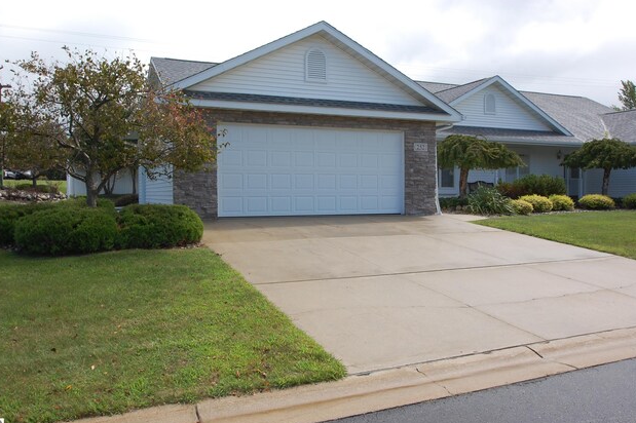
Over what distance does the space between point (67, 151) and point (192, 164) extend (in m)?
2.29

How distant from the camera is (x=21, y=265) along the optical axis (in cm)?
809

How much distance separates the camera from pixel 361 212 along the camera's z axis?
15663mm

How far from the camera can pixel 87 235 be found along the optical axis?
8729 millimetres

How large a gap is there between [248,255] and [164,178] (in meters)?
5.87

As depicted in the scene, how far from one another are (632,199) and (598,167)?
1.86m

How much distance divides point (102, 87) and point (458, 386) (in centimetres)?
779

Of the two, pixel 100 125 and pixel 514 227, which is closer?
pixel 100 125

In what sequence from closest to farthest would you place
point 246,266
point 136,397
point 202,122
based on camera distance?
point 136,397 < point 246,266 < point 202,122

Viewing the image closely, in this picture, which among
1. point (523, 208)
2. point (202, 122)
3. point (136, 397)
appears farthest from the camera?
point (523, 208)

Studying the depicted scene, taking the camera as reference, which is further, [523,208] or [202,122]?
[523,208]

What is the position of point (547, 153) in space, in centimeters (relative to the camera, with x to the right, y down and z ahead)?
(1066, -270, 2454)

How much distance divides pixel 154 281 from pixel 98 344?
2.22m

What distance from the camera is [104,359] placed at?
4.57 m

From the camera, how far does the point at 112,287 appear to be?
6.77m

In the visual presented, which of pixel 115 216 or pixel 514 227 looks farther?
pixel 514 227

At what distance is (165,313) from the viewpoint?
19.1ft

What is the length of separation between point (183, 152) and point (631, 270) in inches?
322

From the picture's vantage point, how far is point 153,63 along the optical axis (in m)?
17.5

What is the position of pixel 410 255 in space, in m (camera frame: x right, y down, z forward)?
(1.74, 0.82, 9.91)

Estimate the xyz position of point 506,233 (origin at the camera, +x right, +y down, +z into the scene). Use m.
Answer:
(4.59, 0.54, 12.87)

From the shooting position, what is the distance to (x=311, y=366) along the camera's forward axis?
4.61 m

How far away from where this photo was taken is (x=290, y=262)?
8.94m
